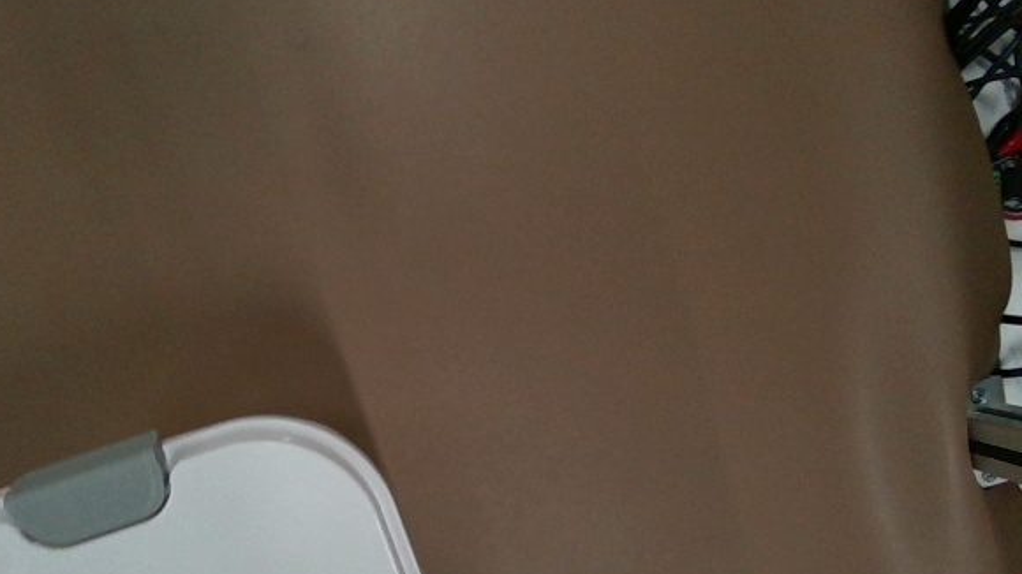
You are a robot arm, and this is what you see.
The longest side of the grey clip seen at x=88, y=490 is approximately 6.7 cm.
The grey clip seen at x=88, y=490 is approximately 3.6 cm in width.
